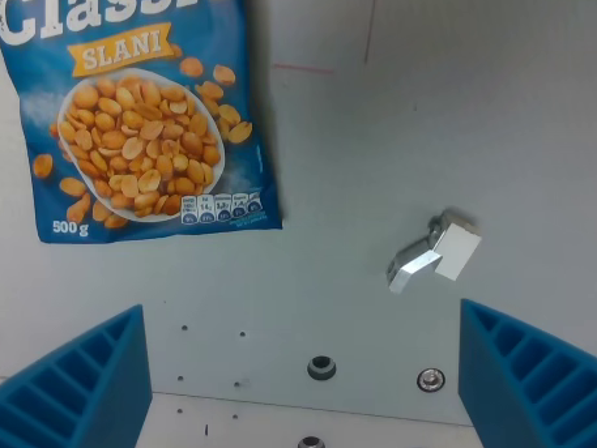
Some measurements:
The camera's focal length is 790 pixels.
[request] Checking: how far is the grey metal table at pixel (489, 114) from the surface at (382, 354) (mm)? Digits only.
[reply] 137
